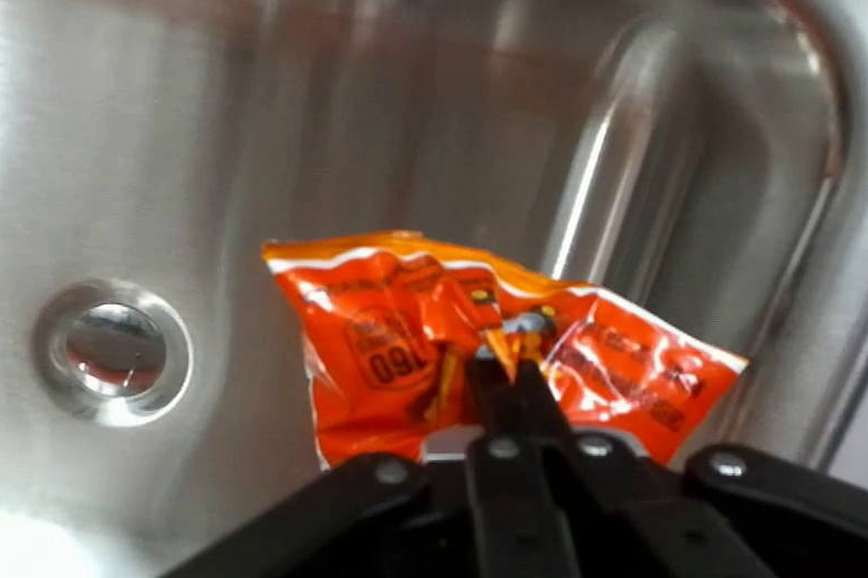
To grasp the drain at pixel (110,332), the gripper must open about 6.7 centimeters.
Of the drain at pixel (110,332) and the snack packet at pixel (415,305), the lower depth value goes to the snack packet.
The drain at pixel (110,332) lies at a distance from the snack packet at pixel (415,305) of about 21.3 centimeters.
